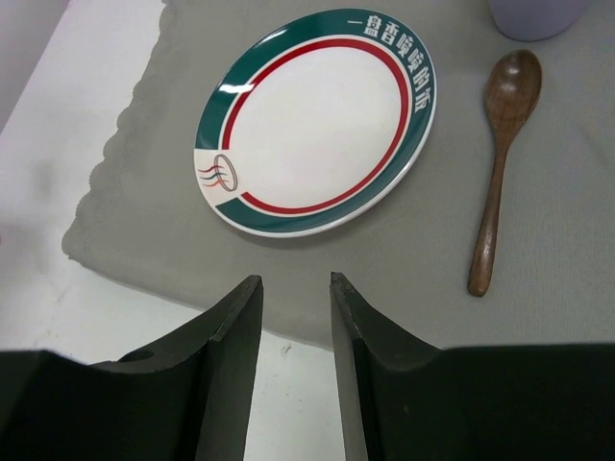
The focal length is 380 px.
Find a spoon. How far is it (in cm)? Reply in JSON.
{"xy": [515, 79], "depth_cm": 23.7}
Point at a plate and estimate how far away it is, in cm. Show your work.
Pixel: (314, 124)
Endpoints: (221, 217), (409, 29)
Span in pixels = √((409 − 221)² + (217 − 29)²) = 266 px
Physical span ≈ 19.6 cm
Depth = focal length × physical span ÷ span in pixels = 380 × 19.6 ÷ 266 = 28.0 cm
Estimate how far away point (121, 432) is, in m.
0.046
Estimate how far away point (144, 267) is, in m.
0.340
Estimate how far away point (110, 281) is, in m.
0.354
